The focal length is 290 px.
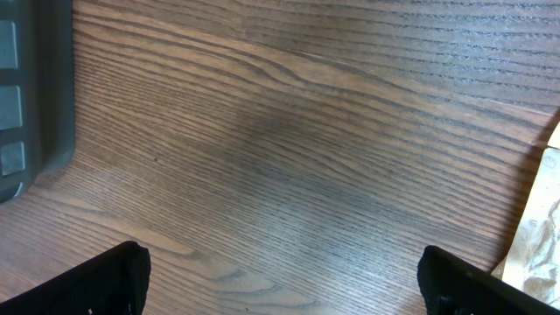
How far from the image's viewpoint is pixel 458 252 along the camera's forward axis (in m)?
0.169

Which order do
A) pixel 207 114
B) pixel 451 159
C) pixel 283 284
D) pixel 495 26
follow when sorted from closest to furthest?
1. pixel 495 26
2. pixel 451 159
3. pixel 207 114
4. pixel 283 284

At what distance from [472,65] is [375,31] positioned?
0.169 feet

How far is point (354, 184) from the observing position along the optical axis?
6.97 inches

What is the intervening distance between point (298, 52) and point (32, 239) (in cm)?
33.0

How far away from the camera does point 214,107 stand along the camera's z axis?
0.624ft

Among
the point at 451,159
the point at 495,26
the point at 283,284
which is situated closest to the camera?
the point at 495,26

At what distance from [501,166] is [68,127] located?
0.299 meters

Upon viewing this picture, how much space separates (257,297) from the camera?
22.4cm

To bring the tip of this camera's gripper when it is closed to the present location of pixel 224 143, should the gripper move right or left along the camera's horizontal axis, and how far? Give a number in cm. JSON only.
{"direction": "left", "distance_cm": 3.8}

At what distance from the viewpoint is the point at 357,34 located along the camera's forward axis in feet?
0.506

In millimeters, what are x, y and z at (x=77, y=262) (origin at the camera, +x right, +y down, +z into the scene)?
(-203, 103, 280)

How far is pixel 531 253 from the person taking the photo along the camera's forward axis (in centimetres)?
15.6

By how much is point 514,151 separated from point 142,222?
0.862ft

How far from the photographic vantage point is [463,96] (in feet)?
0.483

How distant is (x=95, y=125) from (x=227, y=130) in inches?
4.57

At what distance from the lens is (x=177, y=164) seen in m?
0.212

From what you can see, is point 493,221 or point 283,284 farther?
point 283,284

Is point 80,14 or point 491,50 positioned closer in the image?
point 491,50

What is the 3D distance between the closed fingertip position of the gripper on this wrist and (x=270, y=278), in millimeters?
134

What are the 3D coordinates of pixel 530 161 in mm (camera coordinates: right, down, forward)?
(130, 2, 146)

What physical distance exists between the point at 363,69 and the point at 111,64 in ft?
0.580

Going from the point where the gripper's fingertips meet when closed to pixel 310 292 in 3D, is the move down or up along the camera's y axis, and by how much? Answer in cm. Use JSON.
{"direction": "down", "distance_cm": 6.5}

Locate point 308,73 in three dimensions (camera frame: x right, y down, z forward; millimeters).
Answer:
(16, -50, 167)

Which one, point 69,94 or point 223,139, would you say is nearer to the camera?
point 223,139

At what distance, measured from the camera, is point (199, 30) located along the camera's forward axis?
179 millimetres

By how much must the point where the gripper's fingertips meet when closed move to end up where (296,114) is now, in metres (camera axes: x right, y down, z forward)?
(0.010, -0.061, 0.080)
